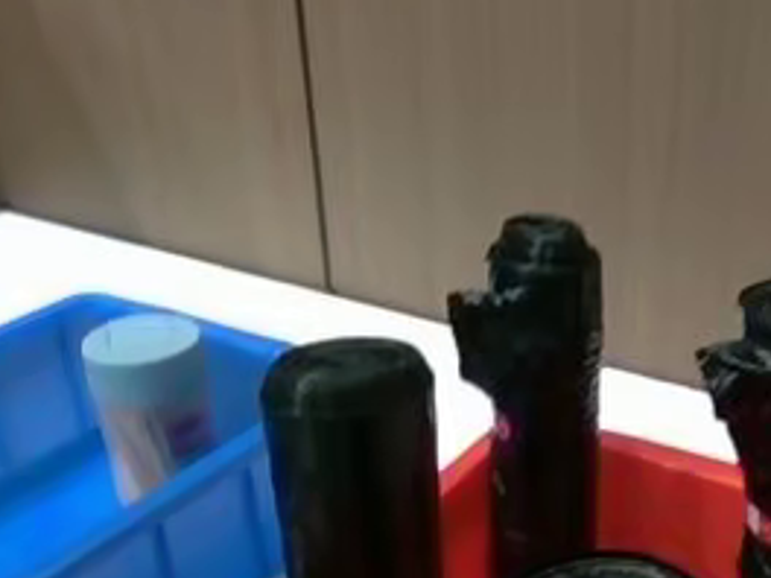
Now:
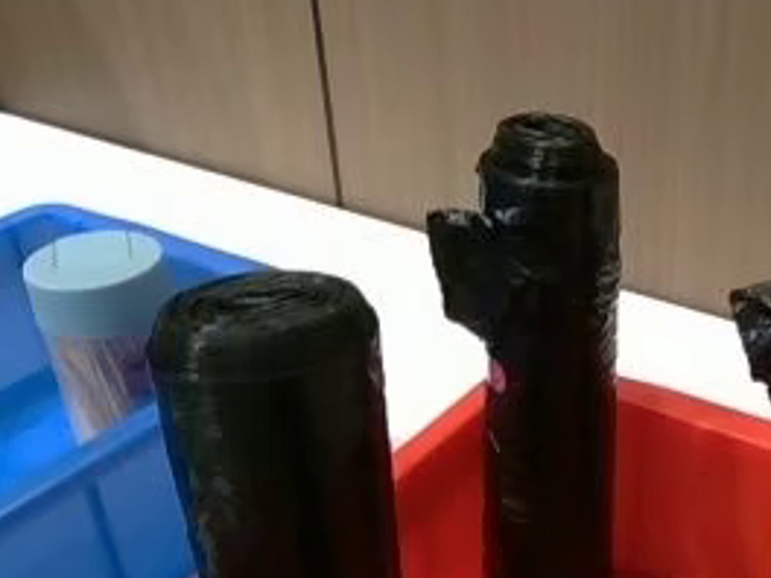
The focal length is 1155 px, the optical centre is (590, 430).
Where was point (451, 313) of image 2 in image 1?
[466, 376]
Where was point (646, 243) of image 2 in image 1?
[609, 320]
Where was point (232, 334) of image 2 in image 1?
[327, 381]
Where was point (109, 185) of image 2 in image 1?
[123, 277]
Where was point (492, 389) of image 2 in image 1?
[497, 438]
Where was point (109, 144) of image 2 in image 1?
[112, 238]
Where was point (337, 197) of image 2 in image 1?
[328, 286]
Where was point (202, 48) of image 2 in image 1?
[205, 152]
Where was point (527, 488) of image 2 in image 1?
[526, 520]
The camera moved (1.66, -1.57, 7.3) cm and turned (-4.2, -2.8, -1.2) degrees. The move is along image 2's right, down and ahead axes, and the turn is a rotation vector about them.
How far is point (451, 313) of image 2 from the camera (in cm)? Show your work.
In image 1: (466, 376)
Lens distortion: small
Corrected for the turn = (466, 376) rotated by (4.2, 2.8, 1.2) degrees = (524, 289)
Disparity in x = 524 − 451 = 73 px
Pixels from centre = 524 − 590 = -66 px
Depth = (focal length × move right − pixels from centre × move ahead) / disparity = (1155 × 1.66 − (-66) × 7.3) / 73 = (1917.3 − (-481.8)) / 73 = 2399.1 / 73 = 32.9 cm
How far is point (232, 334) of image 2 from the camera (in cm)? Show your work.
In image 1: (327, 381)
Lens distortion: small
Corrected for the turn = (327, 381) rotated by (4.2, 2.8, 1.2) degrees = (386, 292)
Disparity in x = 386 − 232 = 154 px
Pixels from centre = 386 − 590 = -204 px
Depth = (focal length × move right − pixels from centre × move ahead) / disparity = (1155 × 1.66 − (-204) × 7.3) / 154 = (1917.3 − (-1489.2)) / 154 = 3406.5 / 154 = 22.1 cm
